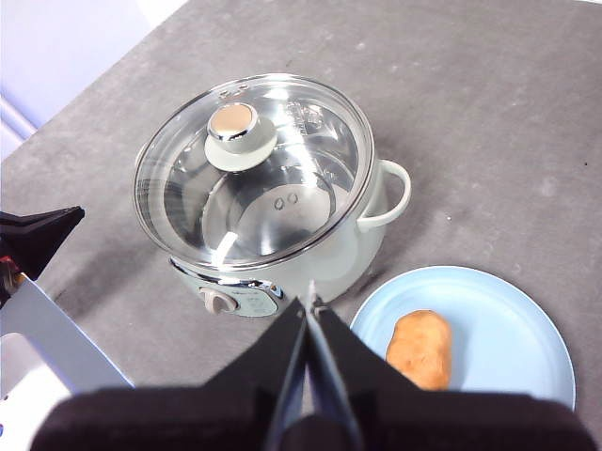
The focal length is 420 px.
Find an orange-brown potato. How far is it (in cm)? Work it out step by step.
Position in the image: (419, 351)
Edges: (388, 349), (451, 349)
Apparent size = 451 - 388 = 63 px
True size ≈ 5.4 cm
Distance from the camera = focal length × true size / apparent size = 420 × 5.4 / 63 = 36.0 cm
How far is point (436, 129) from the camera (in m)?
0.563
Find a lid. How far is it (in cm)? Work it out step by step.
Position in the image: (216, 154)
Edges: (136, 208), (370, 134)
Apparent size = √((370 - 136)² + (208 - 134)²) = 245 px
True size ≈ 24.0 cm
Distance from the camera = focal length × true size / apparent size = 420 × 24.0 / 245 = 41.1 cm
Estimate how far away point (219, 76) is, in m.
0.728
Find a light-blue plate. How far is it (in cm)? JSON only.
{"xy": [509, 348], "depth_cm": 40.4}
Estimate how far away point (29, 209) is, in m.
0.660
